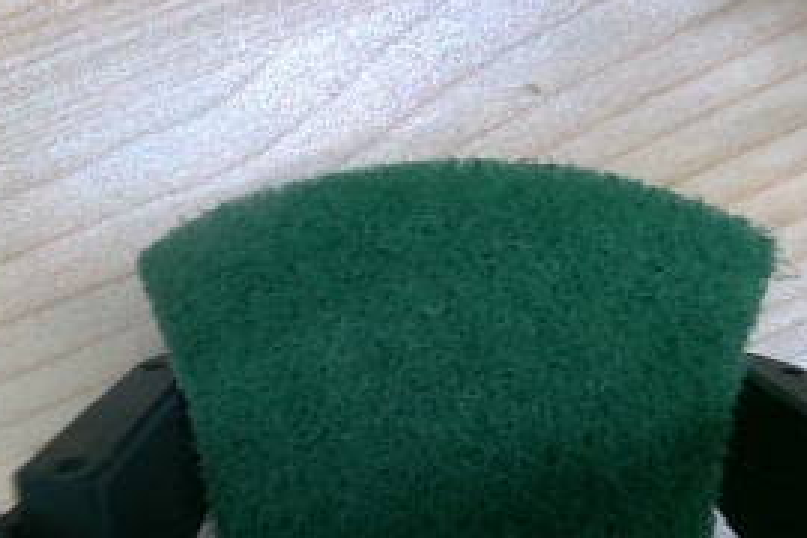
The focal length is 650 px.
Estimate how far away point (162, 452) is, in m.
0.073
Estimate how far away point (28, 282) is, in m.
0.102
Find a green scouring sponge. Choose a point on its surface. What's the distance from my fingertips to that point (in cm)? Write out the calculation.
Where the fingertips would meet: at (456, 390), depth ≈ 11.4 cm
Green scouring sponge: at (455, 327), depth ≈ 6.9 cm
Ahead = object depth - fingertip depth = 6.9 - 11.4 = -4.5 cm
Right of the fingertips ≈ -0.4 cm
Down from the fingertips ≈ -1.0 cm
Total distance = sqrt(ahead^2 + right^2 + down^2) = sqrt((-4.5)^2 + (-0.4)^2 + (-1.0)^2) = 4.6 cm
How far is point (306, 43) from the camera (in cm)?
10.1
